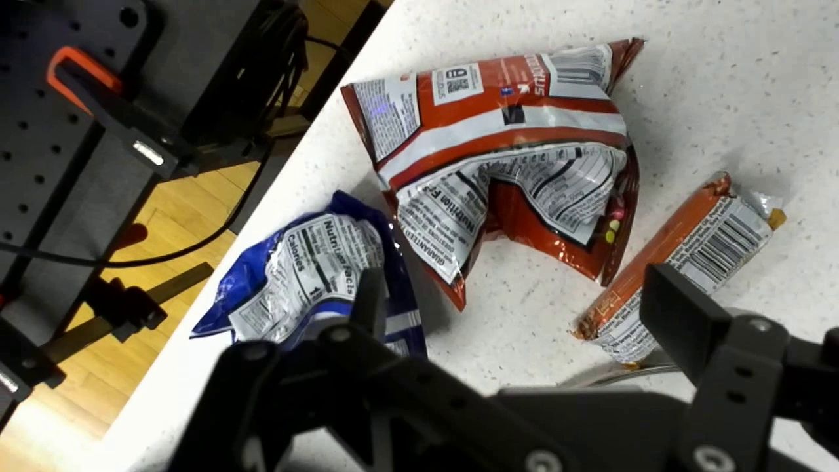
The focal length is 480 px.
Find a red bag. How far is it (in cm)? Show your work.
Location: (493, 135)
Edges: (387, 199), (635, 158)
Span in the image = √((635 − 387)² + (199 − 158)²) = 251 px
True span ≈ 12.2 cm
Distance from the camera = focal length × true span ÷ span in the image = 480 × 12.2 ÷ 251 = 23.3 cm
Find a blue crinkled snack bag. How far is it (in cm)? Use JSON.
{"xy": [290, 282], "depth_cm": 25.4}
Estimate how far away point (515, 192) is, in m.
0.233
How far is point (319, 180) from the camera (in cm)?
28.2
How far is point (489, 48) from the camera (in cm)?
26.0
